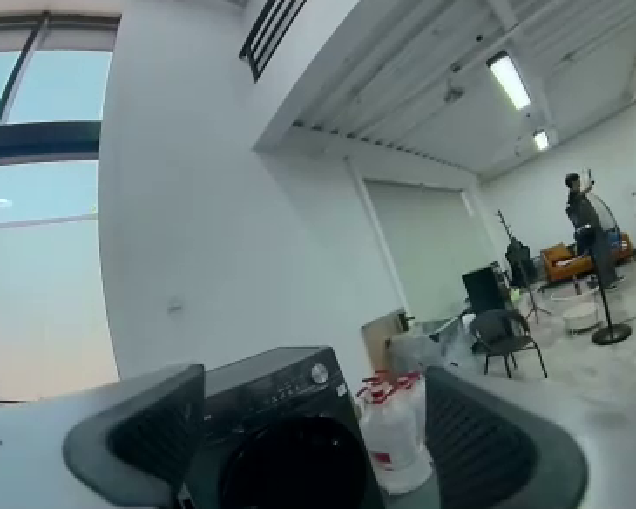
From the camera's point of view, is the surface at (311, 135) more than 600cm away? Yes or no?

No

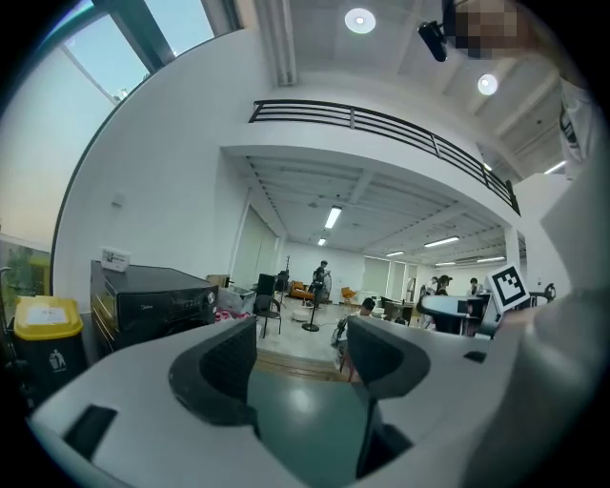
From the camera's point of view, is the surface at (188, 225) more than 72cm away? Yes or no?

Yes

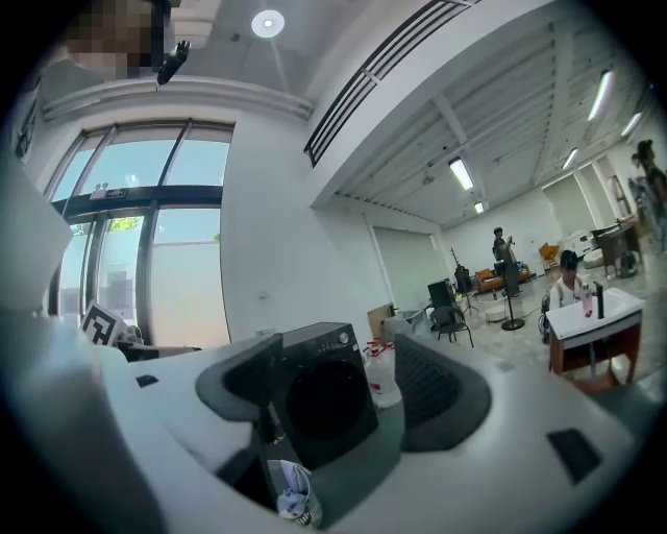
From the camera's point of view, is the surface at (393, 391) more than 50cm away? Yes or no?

Yes

